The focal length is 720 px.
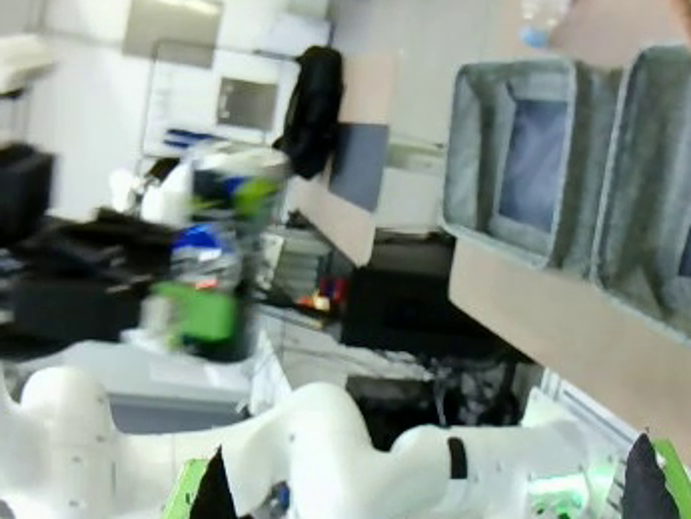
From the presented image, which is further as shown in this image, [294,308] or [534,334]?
[294,308]

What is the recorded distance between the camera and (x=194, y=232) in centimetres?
35.8

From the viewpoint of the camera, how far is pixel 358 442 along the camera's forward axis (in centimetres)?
85.8

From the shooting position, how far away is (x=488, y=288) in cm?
98.5

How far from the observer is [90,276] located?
1.100 ft

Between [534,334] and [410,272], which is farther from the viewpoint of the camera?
[410,272]

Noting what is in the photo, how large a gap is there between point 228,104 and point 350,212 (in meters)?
4.224

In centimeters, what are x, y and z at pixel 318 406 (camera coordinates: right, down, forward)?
(-3.4, 18.0, 88.9)

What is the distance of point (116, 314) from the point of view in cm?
32.6

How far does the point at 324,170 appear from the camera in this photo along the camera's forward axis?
8.001ft

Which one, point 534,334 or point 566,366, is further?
point 534,334

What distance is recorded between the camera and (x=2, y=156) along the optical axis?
1.138 feet

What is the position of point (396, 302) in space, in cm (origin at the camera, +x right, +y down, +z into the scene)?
(13.7, 11.6, 197.8)

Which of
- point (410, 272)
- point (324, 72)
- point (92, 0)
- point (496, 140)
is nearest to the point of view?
point (496, 140)

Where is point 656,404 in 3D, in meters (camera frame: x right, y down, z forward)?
(0.282, 0.131, 0.620)

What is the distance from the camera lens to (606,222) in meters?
0.611

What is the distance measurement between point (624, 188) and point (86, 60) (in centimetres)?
590.6

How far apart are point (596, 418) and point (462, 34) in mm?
2847

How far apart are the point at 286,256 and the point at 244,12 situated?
167.98 inches

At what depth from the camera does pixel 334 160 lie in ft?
7.718

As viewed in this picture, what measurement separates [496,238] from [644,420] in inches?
14.27

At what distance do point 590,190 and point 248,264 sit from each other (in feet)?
1.466

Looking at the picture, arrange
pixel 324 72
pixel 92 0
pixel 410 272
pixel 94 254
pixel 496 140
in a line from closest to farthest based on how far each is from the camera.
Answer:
pixel 94 254
pixel 496 140
pixel 410 272
pixel 324 72
pixel 92 0
